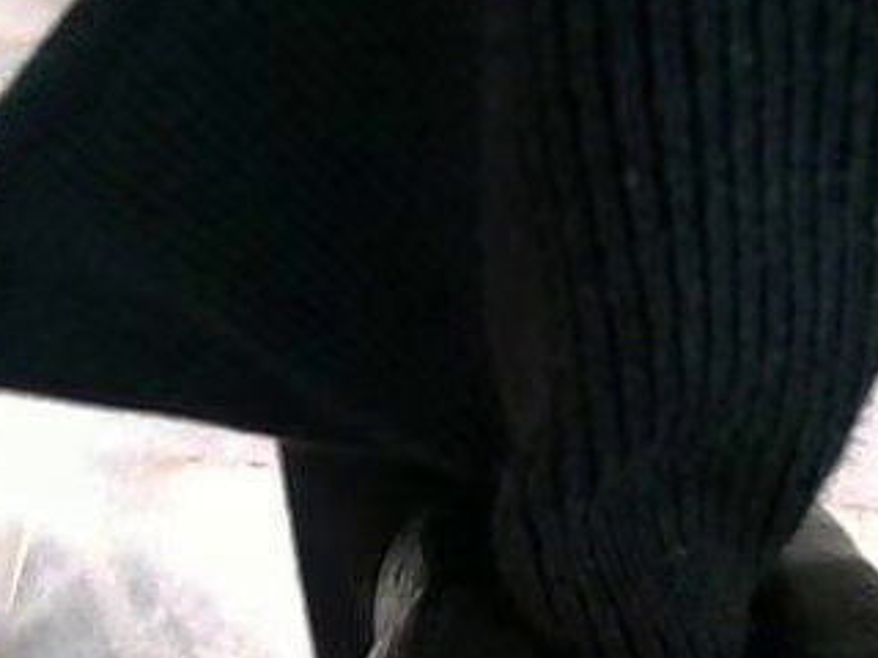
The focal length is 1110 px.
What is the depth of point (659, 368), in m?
0.057
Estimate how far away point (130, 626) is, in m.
0.722
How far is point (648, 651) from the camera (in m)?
0.064
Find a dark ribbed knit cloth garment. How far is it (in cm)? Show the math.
Pixel: (355, 174)
Edge pixels: (36, 58), (873, 373)
Size in the image = sqrt((873 - 36)^2 + (373 - 58)^2) = 894 px
Actual size: about 5.4 cm
Distance from the camera = focal length * actual size / size in the image = 1110 * 5.4 / 894 = 6.7 cm
